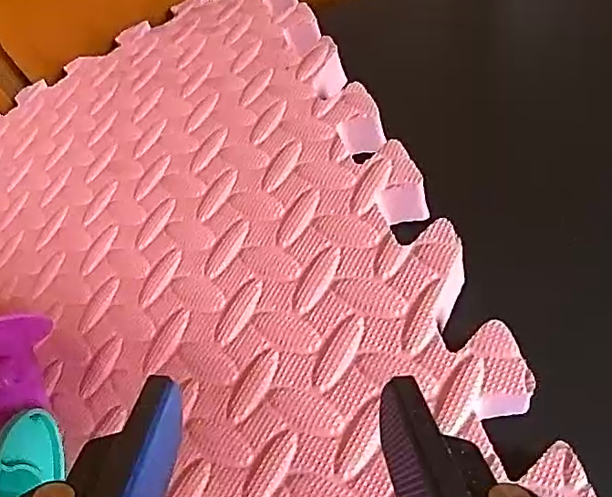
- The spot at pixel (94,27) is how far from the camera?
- Approximately 36.7 cm.
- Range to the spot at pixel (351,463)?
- Approximately 16.6 cm.
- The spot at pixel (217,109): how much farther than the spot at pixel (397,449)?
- Approximately 17.9 cm.
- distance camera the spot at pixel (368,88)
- Approximately 27.1 cm.
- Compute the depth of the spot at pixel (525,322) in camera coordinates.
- Approximately 18.4 cm.
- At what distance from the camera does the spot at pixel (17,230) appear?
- Approximately 28.5 cm.
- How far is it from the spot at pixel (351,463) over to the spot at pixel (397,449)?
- Approximately 6.7 cm.
